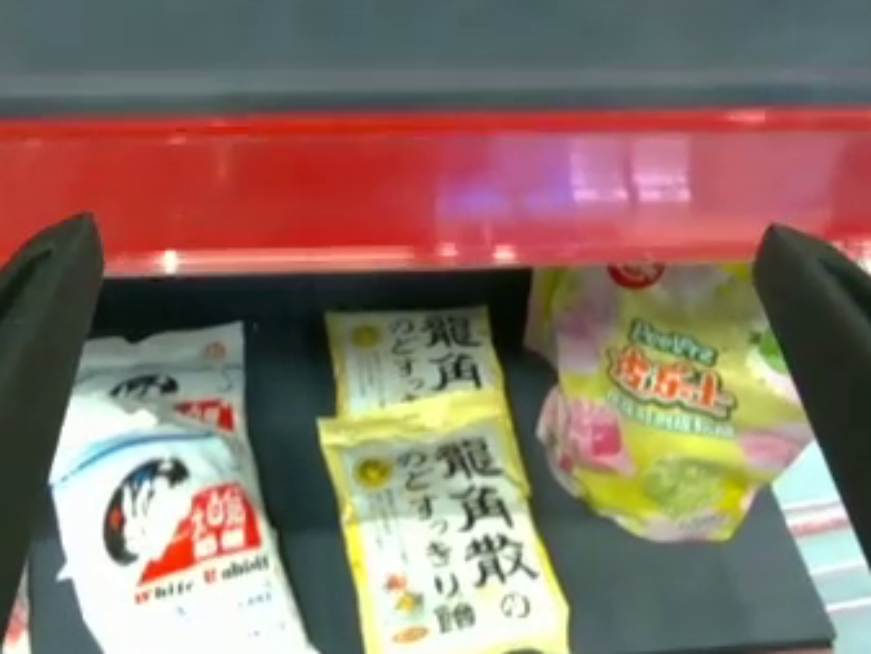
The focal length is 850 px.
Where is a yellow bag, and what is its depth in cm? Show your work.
Location: (461, 598)
Edges: (350, 559), (530, 521)
Span in pixels = sqrt((530 - 350)^2 + (559 - 521)^2) = 184 px
Physical span ≈ 10.3 cm
Distance = focal length * physical span / span in pixels = 850 * 10.3 / 184 = 47.6 cm
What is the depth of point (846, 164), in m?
0.196
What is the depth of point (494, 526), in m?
0.474
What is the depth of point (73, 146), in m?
0.185
